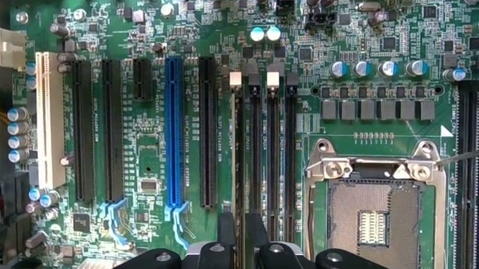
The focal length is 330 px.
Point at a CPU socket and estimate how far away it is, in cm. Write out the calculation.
Position in the image: (376, 218)
Edges: (303, 213), (445, 215)
Size in pixels = √((445 - 303)² + (215 - 213)²) = 142 px
Real size ≈ 7.9 cm
Depth = focal length × real size / size in pixels = 330 × 7.9 / 142 = 18.4 cm
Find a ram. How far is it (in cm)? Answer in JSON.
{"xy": [237, 147], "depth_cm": 19.8}
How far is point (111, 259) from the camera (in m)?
0.215
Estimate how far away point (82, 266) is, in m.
0.213
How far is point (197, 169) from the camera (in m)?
0.204
